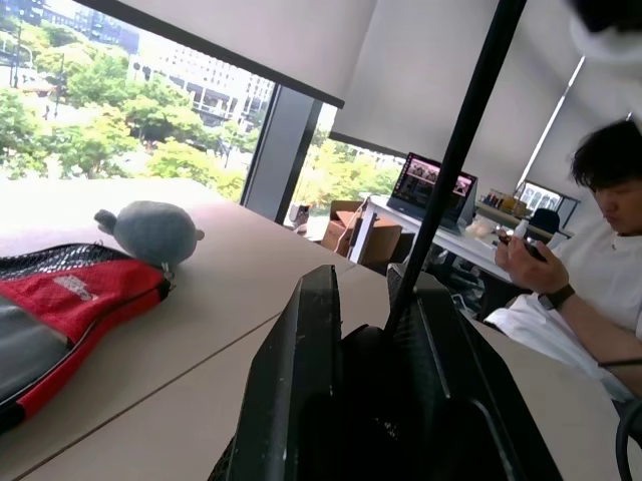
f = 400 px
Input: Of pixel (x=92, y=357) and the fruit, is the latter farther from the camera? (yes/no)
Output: I can't tell, because I don't see any fruit.
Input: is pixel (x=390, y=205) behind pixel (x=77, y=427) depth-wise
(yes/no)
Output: Yes
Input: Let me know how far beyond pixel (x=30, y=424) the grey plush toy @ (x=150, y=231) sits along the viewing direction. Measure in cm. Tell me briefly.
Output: Estimated 16.8 centimetres.
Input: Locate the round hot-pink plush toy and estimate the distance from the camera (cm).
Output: I can't spot any round hot-pink plush toy.
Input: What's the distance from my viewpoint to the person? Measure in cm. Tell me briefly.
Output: Close to 94.8 centimetres.
